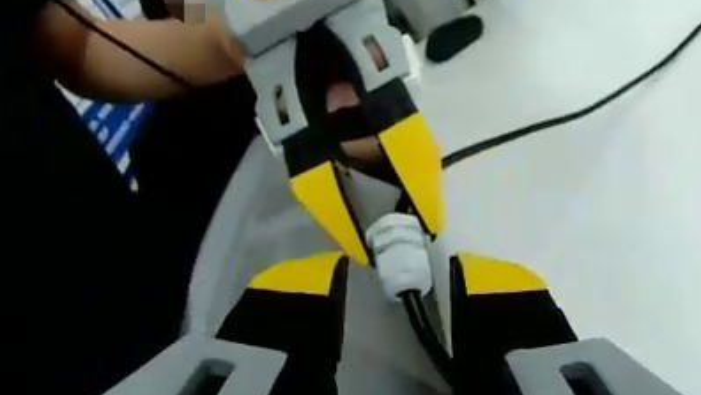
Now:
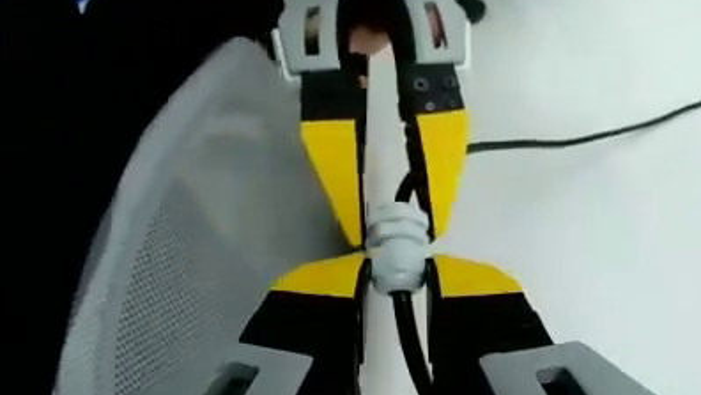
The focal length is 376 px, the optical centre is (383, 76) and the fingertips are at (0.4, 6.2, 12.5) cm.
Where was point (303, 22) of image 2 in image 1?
[273, 101]
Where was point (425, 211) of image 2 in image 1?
[413, 214]
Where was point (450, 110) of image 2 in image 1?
[405, 117]
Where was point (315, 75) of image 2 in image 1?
[291, 139]
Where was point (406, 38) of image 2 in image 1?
[355, 75]
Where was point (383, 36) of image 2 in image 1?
[346, 83]
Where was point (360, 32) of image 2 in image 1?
[335, 89]
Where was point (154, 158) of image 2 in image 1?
[217, 260]
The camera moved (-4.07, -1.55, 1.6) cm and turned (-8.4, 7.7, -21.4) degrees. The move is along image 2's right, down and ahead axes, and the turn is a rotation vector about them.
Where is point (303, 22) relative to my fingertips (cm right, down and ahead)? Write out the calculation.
In image 1: (273, 101)
Lens distortion: small
With the camera's turn undone = (273, 101) rotated by (8.4, -7.7, 21.4) degrees = (224, -7)
Shift in x = 224 - 303 = -79 px
Pixels from centre = 224 - 383 = -159 px
Depth = (focal length × move right - pixels from centre × move ahead) / shift = (376 × (-4.07) - (-159) × 1.6) / (-79) = (-1530.32 - (-254.4)) / (-79) = -1275.92 / (-79) = 16.2 cm
Right of the camera = (x - centre x) × depth / focal length = (303 - 383) × 16.2 / 376 = -3.4 cm
Down from the camera = (y - centre y) × depth / focal length = (22 - 76) × 16.2 / 376 = -2.3 cm
Offset = (right, down, depth) - fingertips = (-3.4, -2.3, 16.2) - (0.4, 6.2, 12.5) = (-3.8, -8.5, 3.7) cm
If I closed now, would that point be between the fingertips? no
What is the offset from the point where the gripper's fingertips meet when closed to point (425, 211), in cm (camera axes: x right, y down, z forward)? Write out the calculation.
In image 1: (413, 214)
Lens distortion: small
With the camera's turn undone = (413, 214) rotated by (8.4, -7.7, 21.4) degrees = (323, 148)
Shift in x = 323 - 425 = -102 px
Pixels from centre = 323 - 383 = -60 px
Depth = (focal length × move right - pixels from centre × move ahead) / shift = (376 × (-4.07) - (-60) × 1.6) / (-102) = (-1530.32 - (-96)) / (-102) = -1434.32 / (-102) = 14.1 cm
Right of the camera ≈ 1.7 cm
Down from the camera ≈ 5.3 cm
Offset = (right, down, depth) - fingertips = (1.7, 5.3, 14.1) - (0.4, 6.2, 12.5) = (1.3, -0.9, 1.6) cm
If I closed now, would that point be between the fingertips? maybe
